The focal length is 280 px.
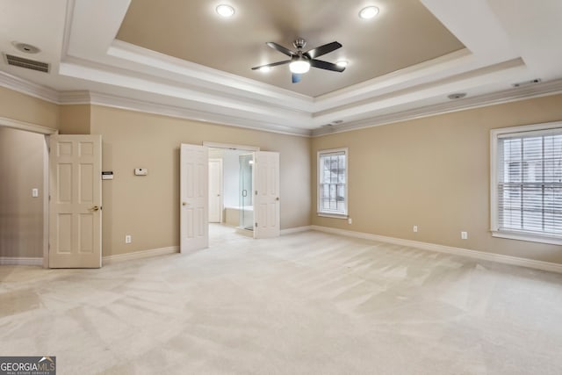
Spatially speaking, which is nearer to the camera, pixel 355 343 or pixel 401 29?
pixel 355 343

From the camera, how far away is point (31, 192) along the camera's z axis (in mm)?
4480

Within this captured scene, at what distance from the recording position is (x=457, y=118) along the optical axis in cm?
489

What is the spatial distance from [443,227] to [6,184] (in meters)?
7.48

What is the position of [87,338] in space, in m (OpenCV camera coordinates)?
(-1.64, 1.28, 2.33)

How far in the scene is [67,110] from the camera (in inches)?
170

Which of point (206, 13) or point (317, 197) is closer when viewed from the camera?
point (206, 13)

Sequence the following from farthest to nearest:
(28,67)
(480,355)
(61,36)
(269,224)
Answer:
(269,224)
(28,67)
(61,36)
(480,355)

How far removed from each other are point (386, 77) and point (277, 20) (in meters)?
2.36

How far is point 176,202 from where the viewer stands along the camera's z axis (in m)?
5.20

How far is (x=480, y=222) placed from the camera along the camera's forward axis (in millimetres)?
4668

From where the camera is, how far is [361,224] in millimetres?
6410

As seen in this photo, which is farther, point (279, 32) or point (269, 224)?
point (269, 224)

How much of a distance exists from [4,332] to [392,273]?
431 cm

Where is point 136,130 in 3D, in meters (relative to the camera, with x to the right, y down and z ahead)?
(-2.48, -0.98, 4.73)

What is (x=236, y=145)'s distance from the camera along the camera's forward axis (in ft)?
19.9

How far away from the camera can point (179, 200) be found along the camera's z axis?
17.1 feet

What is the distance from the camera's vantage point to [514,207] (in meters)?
4.38

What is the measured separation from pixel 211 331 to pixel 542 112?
534 centimetres

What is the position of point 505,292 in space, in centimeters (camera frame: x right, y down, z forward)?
(267, 125, 329)

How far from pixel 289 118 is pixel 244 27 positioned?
3032mm

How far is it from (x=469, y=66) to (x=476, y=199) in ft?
7.29

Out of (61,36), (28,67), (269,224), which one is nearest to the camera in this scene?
(61,36)
